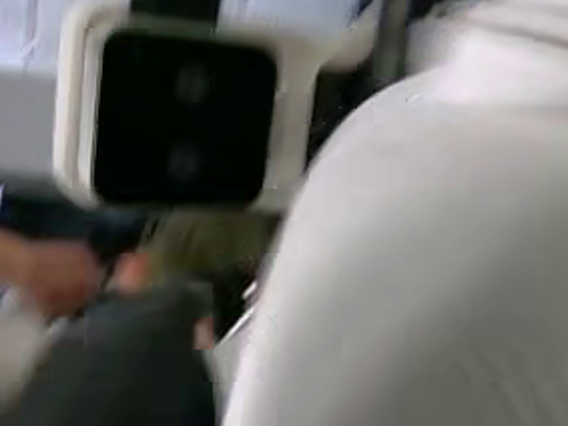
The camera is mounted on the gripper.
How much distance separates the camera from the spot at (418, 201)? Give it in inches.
2.7 in

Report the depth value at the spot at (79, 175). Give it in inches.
7.3 in

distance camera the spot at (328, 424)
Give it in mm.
66 mm

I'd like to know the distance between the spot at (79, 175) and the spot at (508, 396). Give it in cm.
14.1 cm

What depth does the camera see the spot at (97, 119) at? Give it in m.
0.189 m

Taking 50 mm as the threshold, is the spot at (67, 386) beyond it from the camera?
yes

